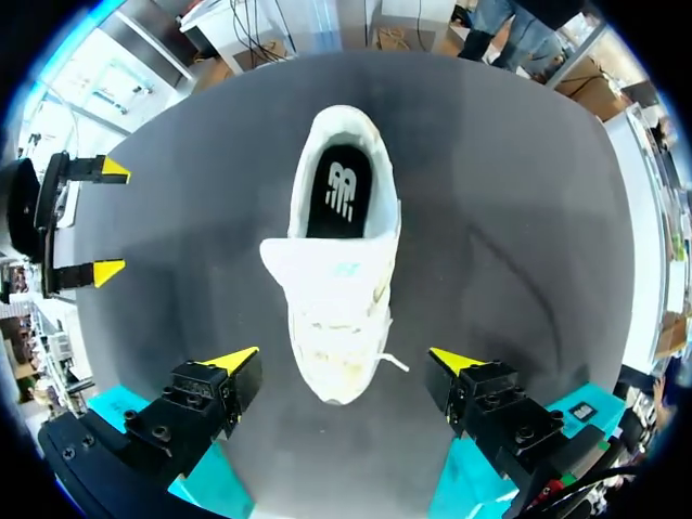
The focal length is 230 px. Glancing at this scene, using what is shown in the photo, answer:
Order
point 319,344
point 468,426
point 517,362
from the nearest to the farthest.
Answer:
point 468,426, point 319,344, point 517,362

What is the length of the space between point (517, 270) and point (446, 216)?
0.128m

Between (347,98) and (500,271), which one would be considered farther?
(347,98)

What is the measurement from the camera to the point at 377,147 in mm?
169

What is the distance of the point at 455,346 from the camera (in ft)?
0.823

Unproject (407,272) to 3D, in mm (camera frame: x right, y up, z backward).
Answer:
(71, -15, -258)

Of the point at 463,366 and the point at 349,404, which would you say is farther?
the point at 349,404

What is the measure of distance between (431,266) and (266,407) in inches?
11.84

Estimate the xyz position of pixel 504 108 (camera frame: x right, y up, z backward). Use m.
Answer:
(0.262, 0.251, -0.248)

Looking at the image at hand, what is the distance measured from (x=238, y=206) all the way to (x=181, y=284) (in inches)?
6.00

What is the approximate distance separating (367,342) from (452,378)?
11.8 cm

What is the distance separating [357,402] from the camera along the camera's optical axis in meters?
0.259

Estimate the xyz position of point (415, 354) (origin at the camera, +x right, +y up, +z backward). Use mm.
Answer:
(86, -116, -255)

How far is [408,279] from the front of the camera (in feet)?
0.846

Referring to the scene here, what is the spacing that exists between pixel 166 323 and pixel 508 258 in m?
0.526

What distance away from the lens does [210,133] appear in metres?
0.286

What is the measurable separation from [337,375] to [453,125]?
342 mm

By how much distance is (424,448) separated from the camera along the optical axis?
0.248m

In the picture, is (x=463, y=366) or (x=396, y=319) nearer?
(x=463, y=366)

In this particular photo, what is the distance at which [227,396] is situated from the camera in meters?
0.063

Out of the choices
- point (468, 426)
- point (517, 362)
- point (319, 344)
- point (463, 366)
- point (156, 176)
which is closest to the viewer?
point (468, 426)

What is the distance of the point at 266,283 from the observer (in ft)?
0.892

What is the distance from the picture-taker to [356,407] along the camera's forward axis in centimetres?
25.9
